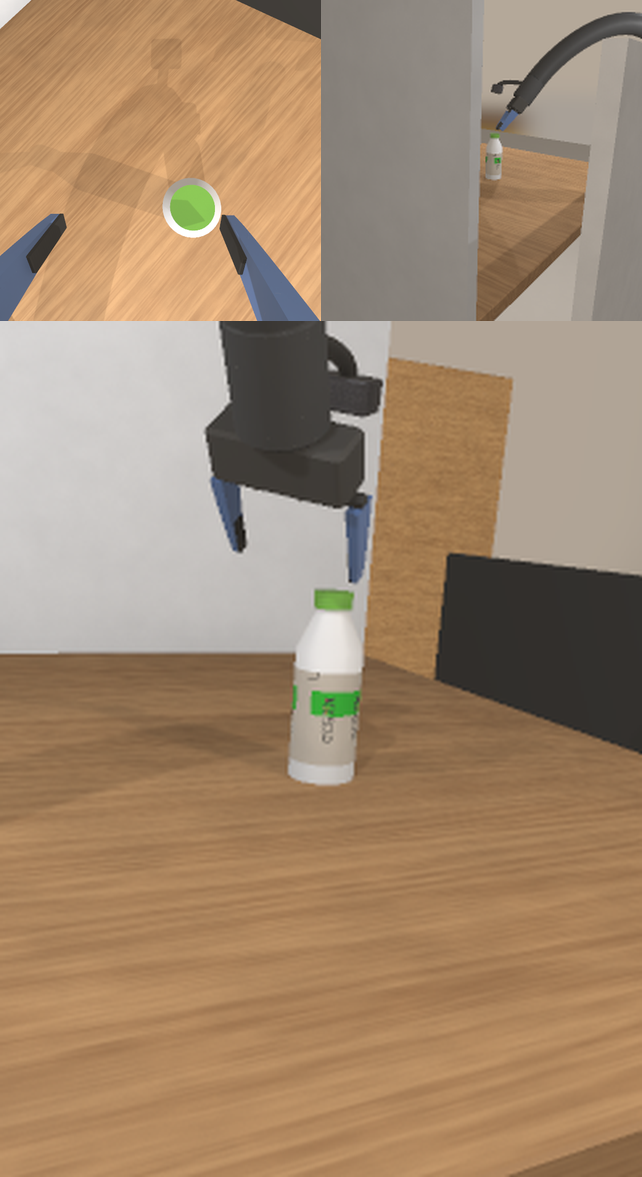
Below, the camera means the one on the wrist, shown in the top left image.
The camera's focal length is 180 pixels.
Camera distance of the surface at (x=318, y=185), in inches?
9.6

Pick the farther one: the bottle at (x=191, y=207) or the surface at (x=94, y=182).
surface at (x=94, y=182)

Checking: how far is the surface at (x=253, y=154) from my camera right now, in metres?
0.267

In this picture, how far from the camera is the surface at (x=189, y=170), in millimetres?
275

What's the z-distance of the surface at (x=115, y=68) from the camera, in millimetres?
343

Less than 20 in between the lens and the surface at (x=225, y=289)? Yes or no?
yes

